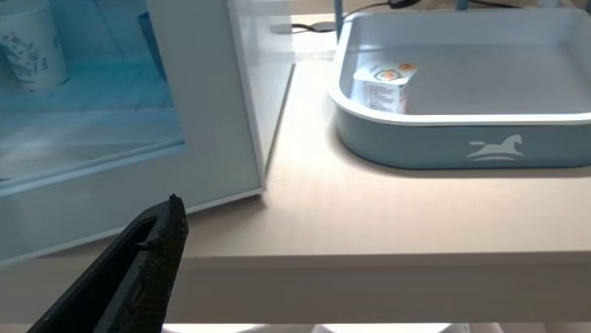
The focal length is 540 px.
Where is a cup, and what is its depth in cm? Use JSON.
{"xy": [17, 18], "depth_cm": 58.0}
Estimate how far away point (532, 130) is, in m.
0.527
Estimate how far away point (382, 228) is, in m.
0.490
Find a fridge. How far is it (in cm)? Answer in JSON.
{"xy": [65, 69], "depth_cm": 64.3}
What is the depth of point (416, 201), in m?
0.521
